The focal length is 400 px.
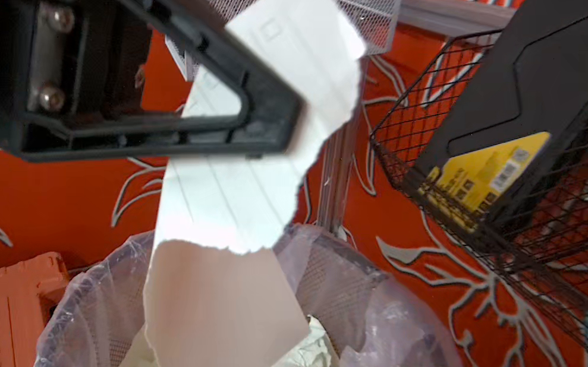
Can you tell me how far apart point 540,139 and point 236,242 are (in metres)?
0.263

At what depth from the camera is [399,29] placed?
22.78 inches

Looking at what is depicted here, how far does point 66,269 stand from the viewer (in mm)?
562

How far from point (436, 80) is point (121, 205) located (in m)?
0.481

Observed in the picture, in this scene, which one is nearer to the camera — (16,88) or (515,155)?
(16,88)

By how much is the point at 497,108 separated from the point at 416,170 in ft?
0.239

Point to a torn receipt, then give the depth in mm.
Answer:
(296,30), 107 mm

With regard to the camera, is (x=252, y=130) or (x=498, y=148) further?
(x=498, y=148)

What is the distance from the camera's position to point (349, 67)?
10.9 cm

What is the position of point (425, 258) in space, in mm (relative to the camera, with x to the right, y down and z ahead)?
(172, 96, 609)

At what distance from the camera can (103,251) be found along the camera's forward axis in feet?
2.096

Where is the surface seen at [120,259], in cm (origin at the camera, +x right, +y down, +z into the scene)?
(-13.1, 5.3, 28.1)

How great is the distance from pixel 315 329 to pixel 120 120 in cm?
27.2

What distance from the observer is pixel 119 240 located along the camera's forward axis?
64.1 centimetres

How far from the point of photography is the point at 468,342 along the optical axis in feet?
1.845

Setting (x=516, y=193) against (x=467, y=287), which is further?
(x=467, y=287)

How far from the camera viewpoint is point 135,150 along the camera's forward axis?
0.106m

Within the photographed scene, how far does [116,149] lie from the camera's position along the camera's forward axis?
106 millimetres
